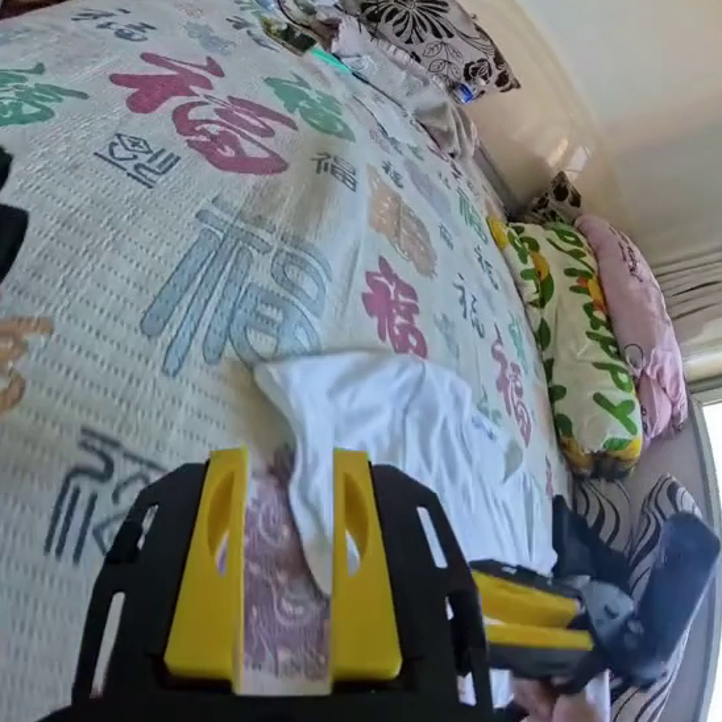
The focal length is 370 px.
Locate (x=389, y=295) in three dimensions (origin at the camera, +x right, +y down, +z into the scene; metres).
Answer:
(0.034, -0.075, 0.433)

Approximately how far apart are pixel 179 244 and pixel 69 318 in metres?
0.096

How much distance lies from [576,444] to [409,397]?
852mm

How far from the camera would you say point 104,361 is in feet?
0.535

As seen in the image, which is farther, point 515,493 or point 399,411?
point 515,493

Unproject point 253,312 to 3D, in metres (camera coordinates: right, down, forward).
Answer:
(-0.073, -0.035, 0.252)

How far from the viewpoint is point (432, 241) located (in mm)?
629

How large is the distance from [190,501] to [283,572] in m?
0.154

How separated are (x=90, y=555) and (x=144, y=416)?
0.077 metres

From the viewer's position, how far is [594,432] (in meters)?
0.944

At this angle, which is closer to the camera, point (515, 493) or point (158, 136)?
point (158, 136)

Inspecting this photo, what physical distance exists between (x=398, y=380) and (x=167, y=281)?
0.238 meters

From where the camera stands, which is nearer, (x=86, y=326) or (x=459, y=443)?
(x=86, y=326)

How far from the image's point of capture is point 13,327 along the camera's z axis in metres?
0.132

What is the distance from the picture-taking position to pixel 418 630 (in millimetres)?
60

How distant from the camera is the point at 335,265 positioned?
0.349 meters

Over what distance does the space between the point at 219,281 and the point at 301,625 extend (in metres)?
0.240

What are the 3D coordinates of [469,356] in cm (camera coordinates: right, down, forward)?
(16.6, -1.1, 56.3)

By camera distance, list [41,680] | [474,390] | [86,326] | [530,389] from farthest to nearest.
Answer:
[530,389]
[474,390]
[86,326]
[41,680]

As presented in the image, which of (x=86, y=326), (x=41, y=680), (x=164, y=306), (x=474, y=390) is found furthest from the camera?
(x=474, y=390)

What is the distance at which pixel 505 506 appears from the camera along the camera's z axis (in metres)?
0.510

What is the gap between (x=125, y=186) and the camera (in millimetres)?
216

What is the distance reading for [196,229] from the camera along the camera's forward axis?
0.244 metres
